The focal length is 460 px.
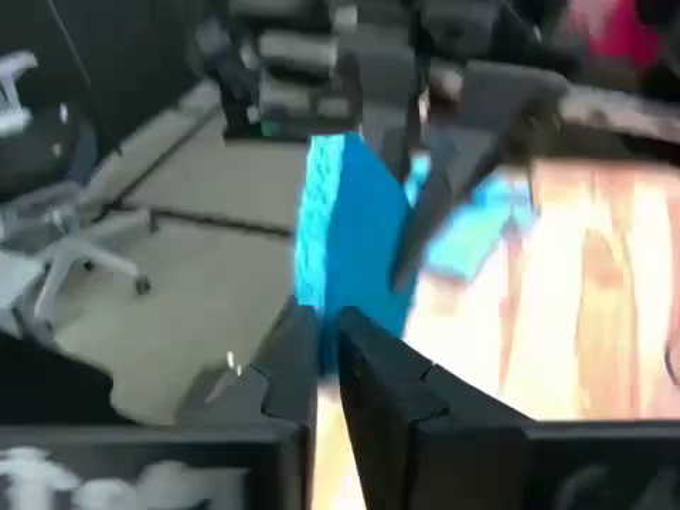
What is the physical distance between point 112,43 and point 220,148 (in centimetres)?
82.9

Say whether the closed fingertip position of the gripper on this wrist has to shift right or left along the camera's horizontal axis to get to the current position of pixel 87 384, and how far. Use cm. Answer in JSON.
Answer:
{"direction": "left", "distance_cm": 37.5}

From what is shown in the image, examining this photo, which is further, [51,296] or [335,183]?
[51,296]

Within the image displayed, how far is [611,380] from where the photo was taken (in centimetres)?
36.1

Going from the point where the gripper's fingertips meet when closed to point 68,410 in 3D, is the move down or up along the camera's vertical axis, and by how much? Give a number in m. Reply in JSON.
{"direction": "down", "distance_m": 0.199}

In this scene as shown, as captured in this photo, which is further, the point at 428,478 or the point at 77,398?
the point at 77,398

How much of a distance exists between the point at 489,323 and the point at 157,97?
2909mm

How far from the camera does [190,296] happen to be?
64.95 inches

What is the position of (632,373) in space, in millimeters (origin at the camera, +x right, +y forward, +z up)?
(215, 363, -88)

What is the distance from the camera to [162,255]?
184.0cm

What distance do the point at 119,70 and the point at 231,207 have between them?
3.949ft

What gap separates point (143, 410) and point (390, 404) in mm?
1464

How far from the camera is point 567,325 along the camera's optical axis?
400 mm

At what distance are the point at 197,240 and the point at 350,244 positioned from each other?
186.4 cm

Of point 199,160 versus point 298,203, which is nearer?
point 298,203

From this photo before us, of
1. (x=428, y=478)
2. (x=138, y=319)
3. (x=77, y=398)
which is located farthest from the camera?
(x=138, y=319)

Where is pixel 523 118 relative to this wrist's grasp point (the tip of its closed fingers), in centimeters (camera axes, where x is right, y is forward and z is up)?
(6.5, 5.9, 6.6)

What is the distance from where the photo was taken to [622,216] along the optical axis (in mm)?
484

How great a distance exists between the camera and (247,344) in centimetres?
146.5

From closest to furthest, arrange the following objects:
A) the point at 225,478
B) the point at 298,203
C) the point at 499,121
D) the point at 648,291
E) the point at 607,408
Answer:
1. the point at 225,478
2. the point at 499,121
3. the point at 607,408
4. the point at 648,291
5. the point at 298,203

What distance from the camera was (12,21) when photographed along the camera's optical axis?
185.1cm

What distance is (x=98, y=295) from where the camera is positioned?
1.71 metres

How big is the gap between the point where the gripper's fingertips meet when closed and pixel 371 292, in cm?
2.2

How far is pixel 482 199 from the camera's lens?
0.52 meters

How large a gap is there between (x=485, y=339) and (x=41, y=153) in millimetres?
1491

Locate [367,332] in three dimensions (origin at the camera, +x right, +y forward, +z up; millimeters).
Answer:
(5, 90, -15)

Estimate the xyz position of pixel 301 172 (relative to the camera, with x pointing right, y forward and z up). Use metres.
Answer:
(-0.189, 2.169, 0.391)
